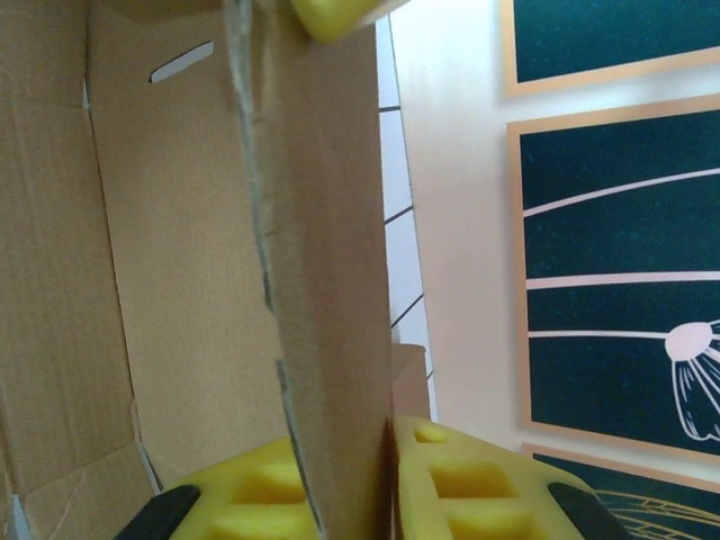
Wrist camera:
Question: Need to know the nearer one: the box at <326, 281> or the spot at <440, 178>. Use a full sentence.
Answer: Of the box at <326, 281> and the spot at <440, 178>, the lower depth value goes to the box at <326, 281>.

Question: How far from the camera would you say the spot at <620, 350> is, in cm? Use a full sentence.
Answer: The spot at <620, 350> appears at a camera distance of 41.8 cm.

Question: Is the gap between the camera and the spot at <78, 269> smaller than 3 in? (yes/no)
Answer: No.

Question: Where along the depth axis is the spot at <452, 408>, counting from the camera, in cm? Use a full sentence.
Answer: The spot at <452, 408> lies at roughly 53.7 cm from the camera.

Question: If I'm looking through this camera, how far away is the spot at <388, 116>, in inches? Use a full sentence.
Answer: From the viewpoint of this photo, the spot at <388, 116> is 16.4 in away.

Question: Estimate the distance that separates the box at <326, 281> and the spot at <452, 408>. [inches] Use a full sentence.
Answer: The Euclidean distance from the box at <326, 281> to the spot at <452, 408> measures 20.4 in.

